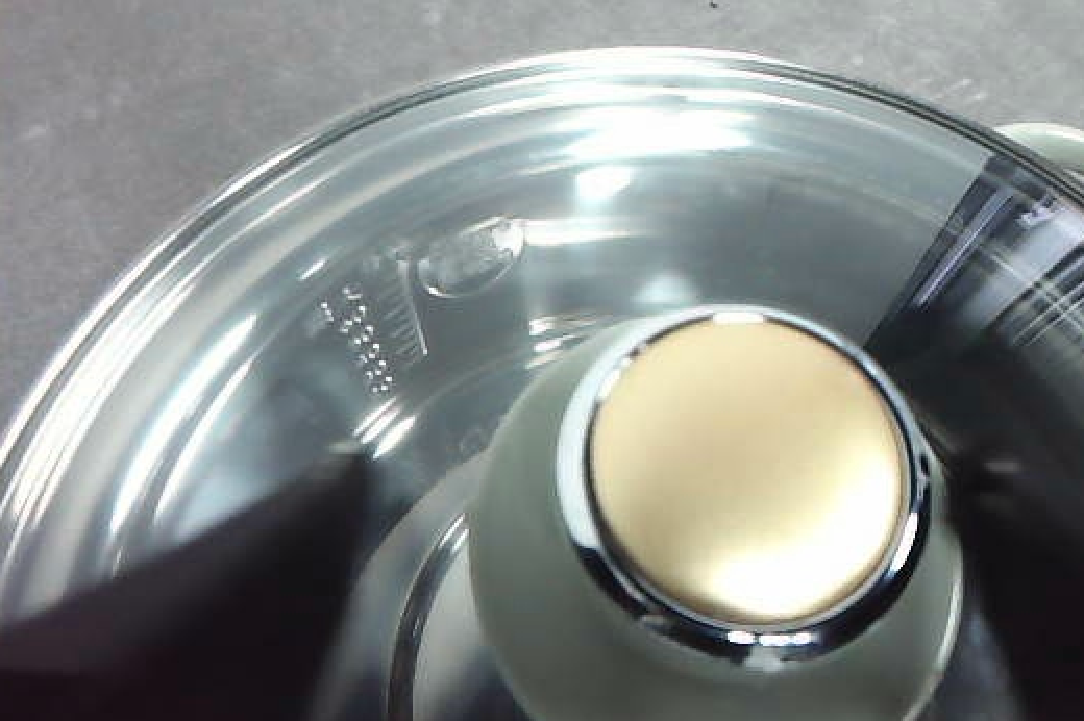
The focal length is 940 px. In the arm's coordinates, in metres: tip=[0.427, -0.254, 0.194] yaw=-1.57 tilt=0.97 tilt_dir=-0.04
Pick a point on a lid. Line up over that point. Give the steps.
Lid: pixel (380, 284)
Spot straight below the gripper: (660, 471)
Gap right in the picture ≈ -0.058 m
Gap up in the picture ≈ 0.062 m
Picture right, in the arm's axes = (cos(yaw), sin(yaw)) = (cos(-1.57), sin(-1.57)) = (0.001, -1.000)
Picture up, in the arm's axes = (-sin(yaw), cos(yaw)) = (1.000, 0.001)
Move = gap right · picture right + gap up · picture up = -0.058 · (0.001, -1.000) + 0.062 · (1.000, 0.001) = (0.062, 0.058) m
Target = tip + move = (0.427, -0.254) + (0.062, 0.058) = (0.489, -0.196) m
Length of the move = √(0.062² + 0.058²) = 0.085 m
Lined up already (within 0.02 m)? 0.085 ≥ 0.02, so no
